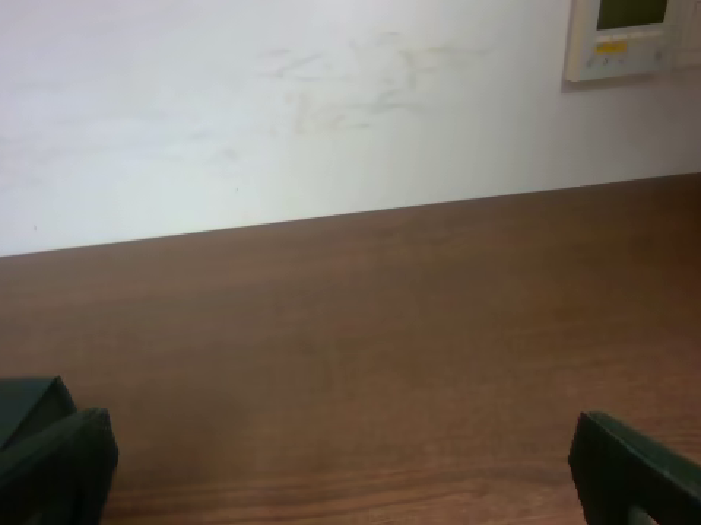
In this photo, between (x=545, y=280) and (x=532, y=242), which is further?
(x=532, y=242)

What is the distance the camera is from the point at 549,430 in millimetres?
304

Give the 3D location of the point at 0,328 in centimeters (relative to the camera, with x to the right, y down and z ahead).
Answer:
(-34.9, 6.6, 46.3)

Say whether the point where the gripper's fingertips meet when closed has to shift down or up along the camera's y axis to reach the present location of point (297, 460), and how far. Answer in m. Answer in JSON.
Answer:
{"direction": "down", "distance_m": 0.091}

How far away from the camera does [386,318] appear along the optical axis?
1.392 feet

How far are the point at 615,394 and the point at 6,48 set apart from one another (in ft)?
2.17

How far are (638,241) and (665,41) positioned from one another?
253mm

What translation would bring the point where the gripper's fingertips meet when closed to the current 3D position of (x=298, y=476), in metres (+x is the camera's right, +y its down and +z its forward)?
(-0.030, 0.097, 0.195)

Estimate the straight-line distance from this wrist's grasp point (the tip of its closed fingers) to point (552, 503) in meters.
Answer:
0.23

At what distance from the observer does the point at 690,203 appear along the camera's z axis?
22.91 inches

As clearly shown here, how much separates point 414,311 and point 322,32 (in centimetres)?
32.7

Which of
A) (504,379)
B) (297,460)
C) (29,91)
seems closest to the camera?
(297,460)

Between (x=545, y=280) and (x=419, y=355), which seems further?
(x=545, y=280)

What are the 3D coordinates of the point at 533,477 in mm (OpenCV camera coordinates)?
(107, 126, 277)

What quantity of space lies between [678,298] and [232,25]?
1.691ft

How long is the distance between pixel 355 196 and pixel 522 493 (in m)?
0.43

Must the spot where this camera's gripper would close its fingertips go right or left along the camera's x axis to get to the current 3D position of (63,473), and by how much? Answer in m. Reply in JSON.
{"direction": "left", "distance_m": 0.046}

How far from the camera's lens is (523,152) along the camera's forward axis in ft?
2.04

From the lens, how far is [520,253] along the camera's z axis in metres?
0.51

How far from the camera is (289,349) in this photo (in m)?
0.40

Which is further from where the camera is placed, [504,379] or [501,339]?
[501,339]

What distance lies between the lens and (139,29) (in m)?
0.50

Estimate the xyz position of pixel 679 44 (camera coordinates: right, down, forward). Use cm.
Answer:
(39.2, -26.0, 56.5)

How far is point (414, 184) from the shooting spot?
0.63 m

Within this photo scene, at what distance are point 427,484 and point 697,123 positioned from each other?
623 mm

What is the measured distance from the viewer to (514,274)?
0.47 meters

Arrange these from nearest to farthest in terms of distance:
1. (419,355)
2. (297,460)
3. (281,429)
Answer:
(297,460)
(281,429)
(419,355)
